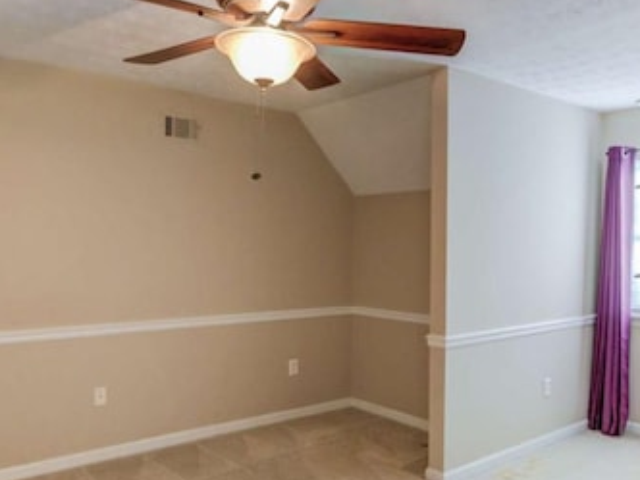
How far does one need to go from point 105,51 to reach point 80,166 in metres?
0.80

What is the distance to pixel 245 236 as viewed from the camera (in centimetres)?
465

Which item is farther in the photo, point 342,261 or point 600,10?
point 342,261

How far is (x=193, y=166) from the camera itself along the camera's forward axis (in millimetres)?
4399

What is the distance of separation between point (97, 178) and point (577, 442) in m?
3.73

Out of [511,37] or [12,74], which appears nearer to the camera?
[511,37]

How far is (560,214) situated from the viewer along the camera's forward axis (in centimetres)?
421

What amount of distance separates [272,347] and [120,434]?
48.5 inches

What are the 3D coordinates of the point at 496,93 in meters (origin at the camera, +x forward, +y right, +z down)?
(3.71, 1.11, -0.92)

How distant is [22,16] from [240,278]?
2233mm

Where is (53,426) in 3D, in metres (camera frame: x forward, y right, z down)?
(3.88, -1.61, 1.15)

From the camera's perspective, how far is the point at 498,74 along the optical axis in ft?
11.8

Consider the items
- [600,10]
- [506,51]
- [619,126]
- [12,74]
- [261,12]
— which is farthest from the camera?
[619,126]

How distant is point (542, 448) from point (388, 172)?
2.30m

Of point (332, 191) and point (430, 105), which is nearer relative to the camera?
point (430, 105)

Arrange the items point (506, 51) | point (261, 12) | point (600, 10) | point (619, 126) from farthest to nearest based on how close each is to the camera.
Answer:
1. point (619, 126)
2. point (506, 51)
3. point (600, 10)
4. point (261, 12)

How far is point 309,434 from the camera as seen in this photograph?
174 inches

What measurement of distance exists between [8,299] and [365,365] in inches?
105

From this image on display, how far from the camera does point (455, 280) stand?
352 centimetres

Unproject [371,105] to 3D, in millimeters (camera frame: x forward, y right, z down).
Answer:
(4231, 372, -939)

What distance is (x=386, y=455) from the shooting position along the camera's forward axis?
396 cm

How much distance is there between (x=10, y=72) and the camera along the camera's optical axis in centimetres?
373

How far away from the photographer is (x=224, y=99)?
4.51 metres
